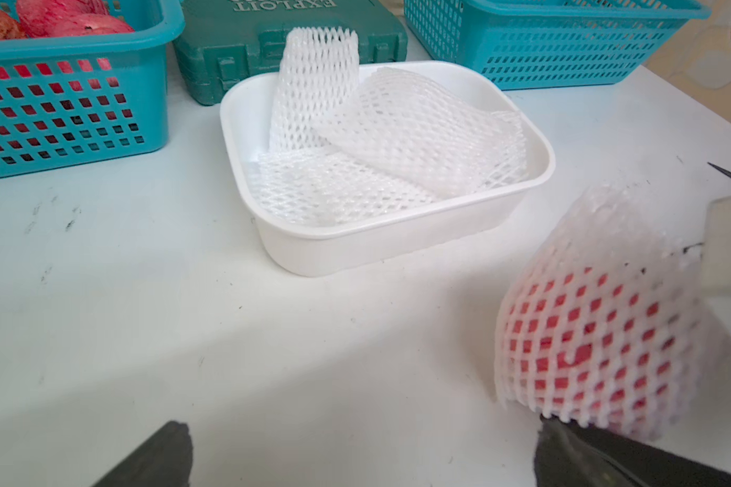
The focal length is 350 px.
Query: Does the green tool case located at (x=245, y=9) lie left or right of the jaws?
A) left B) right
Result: A
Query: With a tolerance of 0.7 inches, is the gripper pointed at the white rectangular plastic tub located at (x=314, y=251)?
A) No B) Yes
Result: A
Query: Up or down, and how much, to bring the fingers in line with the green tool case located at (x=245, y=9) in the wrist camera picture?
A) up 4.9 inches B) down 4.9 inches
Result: A
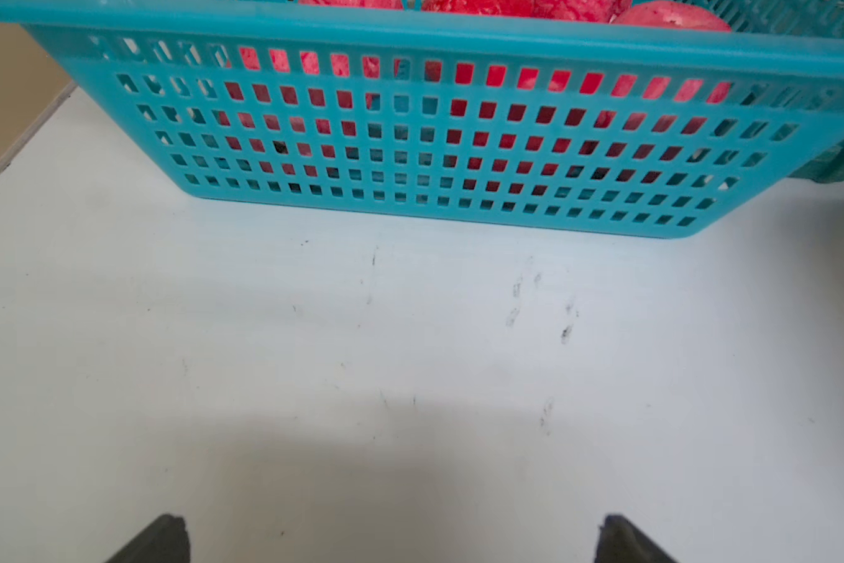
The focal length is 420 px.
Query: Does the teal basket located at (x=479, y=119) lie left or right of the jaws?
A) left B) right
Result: B
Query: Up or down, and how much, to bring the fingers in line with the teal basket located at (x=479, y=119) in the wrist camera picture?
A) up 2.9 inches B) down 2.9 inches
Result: A
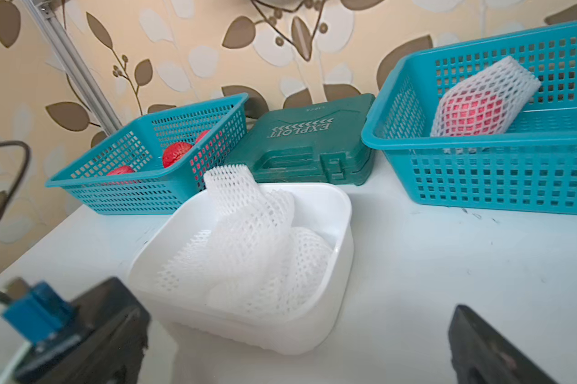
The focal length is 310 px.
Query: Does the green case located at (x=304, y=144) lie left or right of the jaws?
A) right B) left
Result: A
